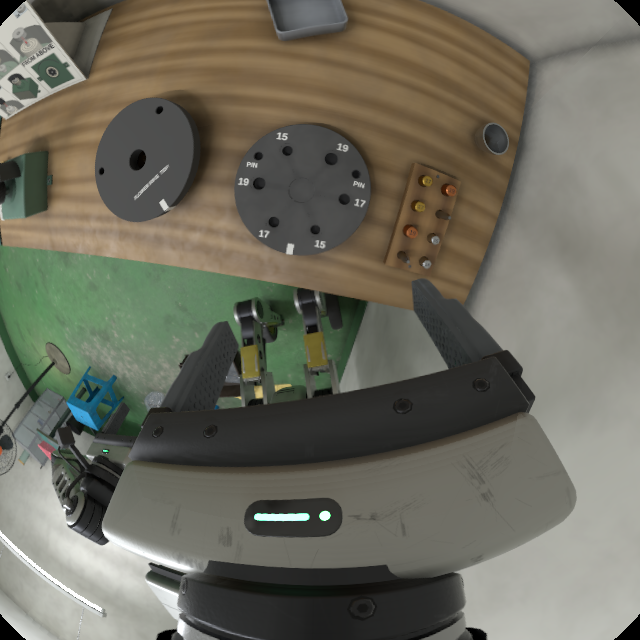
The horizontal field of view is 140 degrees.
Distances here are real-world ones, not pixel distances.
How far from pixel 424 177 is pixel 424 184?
0.011 m

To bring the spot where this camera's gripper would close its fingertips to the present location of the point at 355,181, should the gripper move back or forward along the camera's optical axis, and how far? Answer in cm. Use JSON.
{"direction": "forward", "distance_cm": 19.9}

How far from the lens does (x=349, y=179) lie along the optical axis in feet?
1.150

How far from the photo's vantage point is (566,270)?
25.1 cm

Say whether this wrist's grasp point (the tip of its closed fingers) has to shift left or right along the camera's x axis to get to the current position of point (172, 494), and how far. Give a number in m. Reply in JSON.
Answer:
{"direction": "left", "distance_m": 0.034}

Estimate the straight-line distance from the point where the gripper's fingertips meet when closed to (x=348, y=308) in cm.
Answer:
130.8

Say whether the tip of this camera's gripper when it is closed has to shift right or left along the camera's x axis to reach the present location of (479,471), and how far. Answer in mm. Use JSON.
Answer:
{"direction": "right", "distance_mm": 30}

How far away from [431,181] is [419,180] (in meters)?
0.021

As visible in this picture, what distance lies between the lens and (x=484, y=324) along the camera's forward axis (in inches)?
17.11

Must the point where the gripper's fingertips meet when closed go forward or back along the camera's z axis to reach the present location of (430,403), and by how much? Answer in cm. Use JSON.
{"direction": "back", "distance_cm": 9.8}

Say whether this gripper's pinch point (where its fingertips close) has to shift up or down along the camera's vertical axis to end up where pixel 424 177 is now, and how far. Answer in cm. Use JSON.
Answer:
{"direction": "up", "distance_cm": 21.4}

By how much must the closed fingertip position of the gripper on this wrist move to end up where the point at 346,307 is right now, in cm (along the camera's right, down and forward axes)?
(14.7, -6.6, 129.4)

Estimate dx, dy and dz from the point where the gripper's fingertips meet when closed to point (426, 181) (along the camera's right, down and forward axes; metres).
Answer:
(0.162, -0.208, 0.186)

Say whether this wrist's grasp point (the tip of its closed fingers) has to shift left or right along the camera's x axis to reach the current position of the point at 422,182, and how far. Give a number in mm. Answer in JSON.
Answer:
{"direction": "right", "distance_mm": 158}

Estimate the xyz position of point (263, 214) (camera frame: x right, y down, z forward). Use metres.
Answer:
(-0.087, -0.163, 0.377)

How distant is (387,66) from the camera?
0.267m

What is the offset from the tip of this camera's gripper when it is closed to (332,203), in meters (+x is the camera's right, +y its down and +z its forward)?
(0.019, -0.173, 0.217)

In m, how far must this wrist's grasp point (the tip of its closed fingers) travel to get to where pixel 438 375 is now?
0.098

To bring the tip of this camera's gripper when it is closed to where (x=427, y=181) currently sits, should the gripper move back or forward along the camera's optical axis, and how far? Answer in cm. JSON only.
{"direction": "forward", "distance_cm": 18.6}

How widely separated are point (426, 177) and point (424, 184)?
0.039 feet
